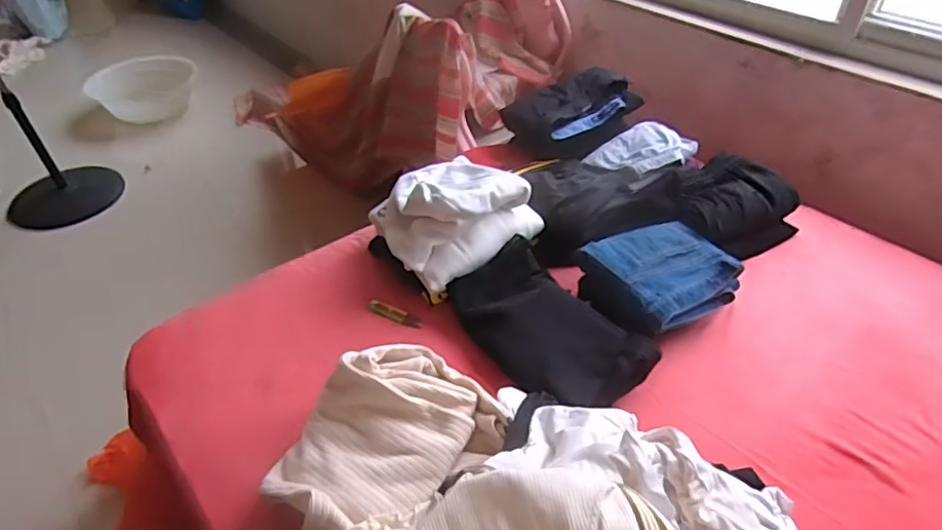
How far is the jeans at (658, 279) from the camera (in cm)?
111.0
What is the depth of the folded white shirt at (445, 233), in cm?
116.4
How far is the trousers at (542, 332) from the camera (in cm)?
103.8
